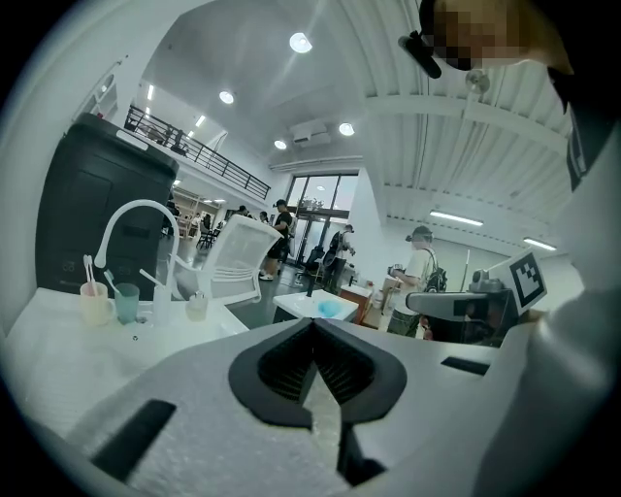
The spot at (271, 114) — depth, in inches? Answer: I'd say 157.1 inches.
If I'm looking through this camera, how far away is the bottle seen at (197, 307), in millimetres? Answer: 410 millimetres.
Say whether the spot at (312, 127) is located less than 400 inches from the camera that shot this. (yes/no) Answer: Yes
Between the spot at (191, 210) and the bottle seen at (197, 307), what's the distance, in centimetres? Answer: 585.8 centimetres or so.
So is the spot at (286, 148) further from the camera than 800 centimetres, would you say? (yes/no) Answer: No
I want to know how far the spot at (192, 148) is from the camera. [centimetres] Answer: It's 377.8 centimetres away.
